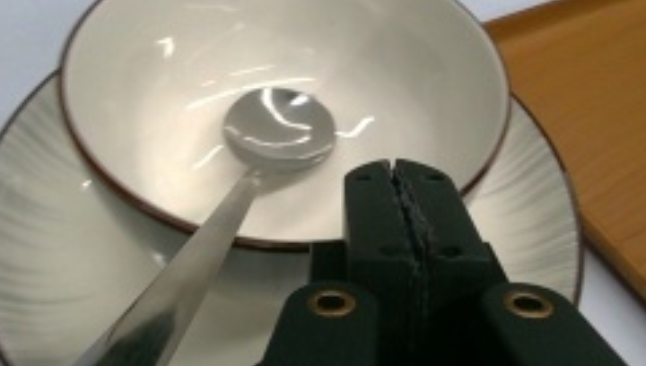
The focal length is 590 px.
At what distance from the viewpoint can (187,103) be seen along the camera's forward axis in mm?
184

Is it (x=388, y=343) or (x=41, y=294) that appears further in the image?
(x=41, y=294)

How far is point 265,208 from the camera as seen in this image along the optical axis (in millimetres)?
182

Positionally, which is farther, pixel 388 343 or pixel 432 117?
pixel 432 117

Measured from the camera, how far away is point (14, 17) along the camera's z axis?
0.886ft

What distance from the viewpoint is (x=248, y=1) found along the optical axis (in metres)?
0.19

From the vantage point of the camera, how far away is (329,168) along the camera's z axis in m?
0.19

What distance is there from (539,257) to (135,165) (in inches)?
4.90

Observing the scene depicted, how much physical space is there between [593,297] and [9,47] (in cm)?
25.8

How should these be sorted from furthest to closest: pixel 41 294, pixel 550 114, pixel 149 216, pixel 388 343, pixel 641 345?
1. pixel 550 114
2. pixel 641 345
3. pixel 41 294
4. pixel 149 216
5. pixel 388 343

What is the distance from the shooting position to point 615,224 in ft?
0.71

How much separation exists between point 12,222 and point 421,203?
130mm

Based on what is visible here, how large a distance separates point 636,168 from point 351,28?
0.14 meters

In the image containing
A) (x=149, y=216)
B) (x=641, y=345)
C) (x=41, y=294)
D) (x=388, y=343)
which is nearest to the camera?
(x=388, y=343)

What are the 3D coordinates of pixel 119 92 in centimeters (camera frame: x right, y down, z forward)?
(-5.6, -2.5, 16.2)

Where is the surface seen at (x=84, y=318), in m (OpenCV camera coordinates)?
(-0.069, 0.039, 0.171)

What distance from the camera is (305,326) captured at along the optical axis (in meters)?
0.07

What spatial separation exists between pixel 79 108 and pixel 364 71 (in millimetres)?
93

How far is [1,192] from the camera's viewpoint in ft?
0.57

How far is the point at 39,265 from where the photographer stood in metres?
0.17

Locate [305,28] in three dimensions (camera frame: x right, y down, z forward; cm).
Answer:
(-0.6, -5.2, 19.5)

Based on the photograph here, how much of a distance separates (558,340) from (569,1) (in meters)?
0.27

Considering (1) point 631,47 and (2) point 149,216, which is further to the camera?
(1) point 631,47
